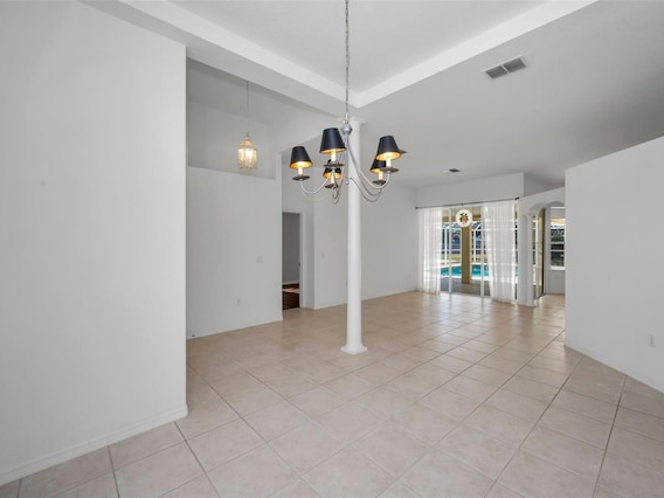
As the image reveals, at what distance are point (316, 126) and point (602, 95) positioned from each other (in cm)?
357

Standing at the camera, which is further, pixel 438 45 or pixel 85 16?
pixel 438 45

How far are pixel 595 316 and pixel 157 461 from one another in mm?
4750

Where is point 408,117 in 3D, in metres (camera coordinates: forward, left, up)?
(3.98, -1.03, 1.76)

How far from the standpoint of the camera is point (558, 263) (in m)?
8.26

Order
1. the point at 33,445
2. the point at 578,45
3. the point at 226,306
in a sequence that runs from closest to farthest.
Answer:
the point at 33,445
the point at 578,45
the point at 226,306

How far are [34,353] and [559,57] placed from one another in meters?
4.71

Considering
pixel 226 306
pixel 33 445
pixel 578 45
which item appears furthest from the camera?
pixel 226 306

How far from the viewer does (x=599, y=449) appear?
2015mm

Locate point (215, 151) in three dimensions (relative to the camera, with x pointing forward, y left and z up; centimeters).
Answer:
(506, 195, 164)

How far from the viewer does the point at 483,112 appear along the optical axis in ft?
12.6

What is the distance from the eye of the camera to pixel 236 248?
16.5 feet

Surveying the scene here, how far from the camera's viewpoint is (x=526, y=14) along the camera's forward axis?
7.67ft

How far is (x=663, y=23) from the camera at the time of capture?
2.25m

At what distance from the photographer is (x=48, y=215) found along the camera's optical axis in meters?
1.99

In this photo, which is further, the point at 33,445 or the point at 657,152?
the point at 657,152

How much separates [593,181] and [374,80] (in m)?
2.99

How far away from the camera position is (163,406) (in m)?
2.44

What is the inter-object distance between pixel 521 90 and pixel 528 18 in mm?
1101

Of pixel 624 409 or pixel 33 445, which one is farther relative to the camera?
pixel 624 409

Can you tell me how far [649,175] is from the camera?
115 inches

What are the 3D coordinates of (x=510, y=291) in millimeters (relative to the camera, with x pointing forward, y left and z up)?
(7245, -4386, -1049)

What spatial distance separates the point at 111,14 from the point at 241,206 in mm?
2979
